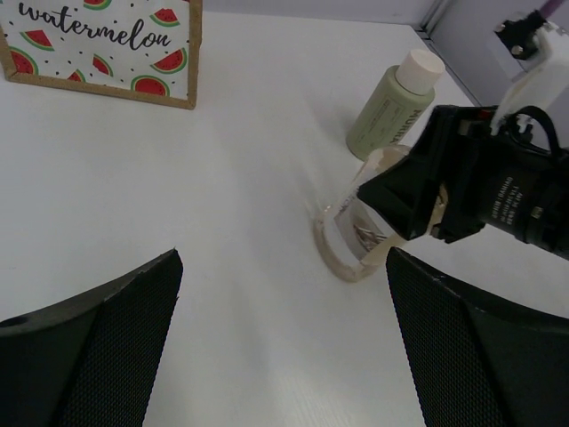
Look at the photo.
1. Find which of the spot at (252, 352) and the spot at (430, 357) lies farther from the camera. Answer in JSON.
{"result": "spot at (252, 352)"}
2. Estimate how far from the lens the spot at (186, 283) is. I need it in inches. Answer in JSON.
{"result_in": 13.4}
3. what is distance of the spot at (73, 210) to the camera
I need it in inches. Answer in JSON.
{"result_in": 13.5}
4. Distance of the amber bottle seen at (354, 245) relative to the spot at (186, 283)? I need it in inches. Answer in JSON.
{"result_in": 6.7}
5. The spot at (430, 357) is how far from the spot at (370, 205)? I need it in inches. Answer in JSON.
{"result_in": 8.4}
